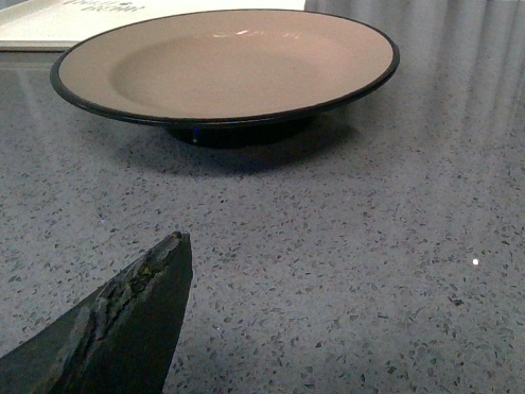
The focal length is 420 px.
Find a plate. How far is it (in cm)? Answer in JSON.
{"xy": [231, 68], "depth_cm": 34.1}
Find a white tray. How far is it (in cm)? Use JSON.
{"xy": [55, 20], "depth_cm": 54.2}
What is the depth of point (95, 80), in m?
0.271
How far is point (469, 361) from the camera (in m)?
0.142
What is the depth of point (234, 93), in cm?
31.3
